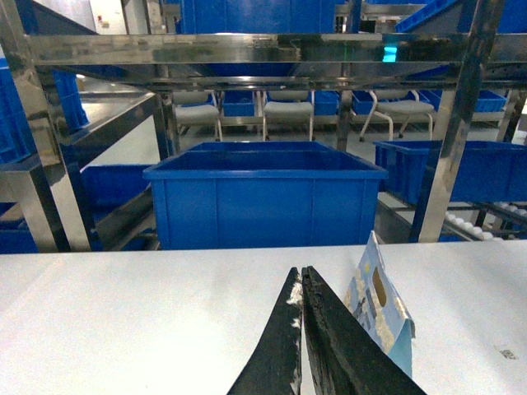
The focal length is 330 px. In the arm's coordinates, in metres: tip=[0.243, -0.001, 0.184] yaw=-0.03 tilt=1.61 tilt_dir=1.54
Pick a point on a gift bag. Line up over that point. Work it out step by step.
Gift bag: at (380, 309)
Spot straight below the gripper: below the image
Error right in the image ≈ 0.094 m
Error up in the image ≈ 0.148 m
Image right, in the arm's axes = (cos(yaw), sin(yaw)) = (cos(-0.03), sin(-0.03)) = (1.000, -0.030)
Image up, in the arm's axes = (-sin(yaw), cos(yaw)) = (0.030, 1.000)
Move = error right × image right + error up × image up = 0.094 × (1.000, -0.030) + 0.148 × (0.030, 1.000) = (0.098, 0.145) m
Target = tip + move = (0.243, -0.001) + (0.098, 0.145) = (0.341, 0.144) m
Distance to move = √(0.098² + 0.145²) = 0.175 m
Lined up to begin with (within 0.02 m)? 0.175 ≥ 0.02, so no
